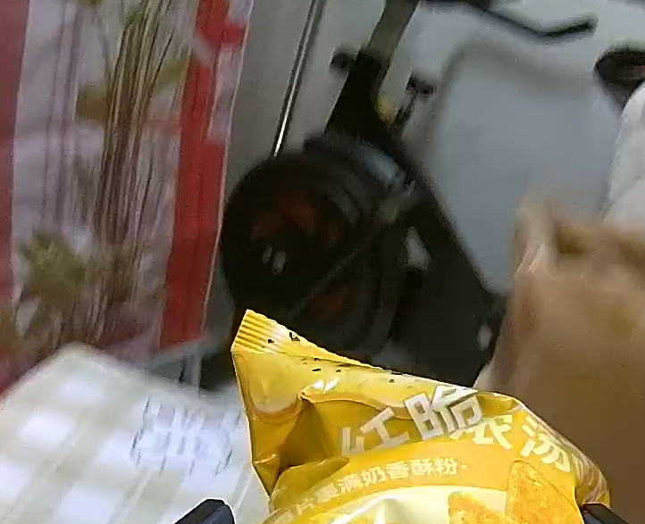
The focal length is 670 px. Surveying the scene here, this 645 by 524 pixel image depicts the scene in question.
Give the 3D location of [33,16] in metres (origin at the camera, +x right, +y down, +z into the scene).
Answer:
(-0.345, -0.296, 0.701)

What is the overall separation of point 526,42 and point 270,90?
550mm

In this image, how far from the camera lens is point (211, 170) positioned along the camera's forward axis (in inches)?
40.40

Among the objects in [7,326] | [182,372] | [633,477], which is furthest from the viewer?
[182,372]

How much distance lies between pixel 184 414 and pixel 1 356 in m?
0.482

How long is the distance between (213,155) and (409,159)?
33.6 cm

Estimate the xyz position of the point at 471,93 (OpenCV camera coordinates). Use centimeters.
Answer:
(28.6, -34.1, 127.9)

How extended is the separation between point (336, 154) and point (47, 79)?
0.568 meters

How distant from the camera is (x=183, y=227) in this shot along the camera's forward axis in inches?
40.06

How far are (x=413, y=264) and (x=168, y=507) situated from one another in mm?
870

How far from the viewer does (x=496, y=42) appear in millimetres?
1238

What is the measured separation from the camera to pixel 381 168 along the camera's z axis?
3.784 ft

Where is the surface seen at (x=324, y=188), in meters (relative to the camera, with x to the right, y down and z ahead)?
(0.003, -0.133, 1.207)

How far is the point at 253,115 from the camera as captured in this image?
4.658ft

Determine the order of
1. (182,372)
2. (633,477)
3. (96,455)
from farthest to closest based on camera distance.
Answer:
(182,372) > (96,455) > (633,477)

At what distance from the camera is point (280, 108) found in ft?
4.725

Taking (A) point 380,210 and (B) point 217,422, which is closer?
(B) point 217,422

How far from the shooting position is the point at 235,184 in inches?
56.24

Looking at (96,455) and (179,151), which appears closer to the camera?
(96,455)

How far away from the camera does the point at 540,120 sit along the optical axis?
120.8 centimetres

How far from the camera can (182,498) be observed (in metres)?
0.378

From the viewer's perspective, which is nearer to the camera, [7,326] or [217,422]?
[217,422]

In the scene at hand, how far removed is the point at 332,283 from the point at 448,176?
0.329 meters
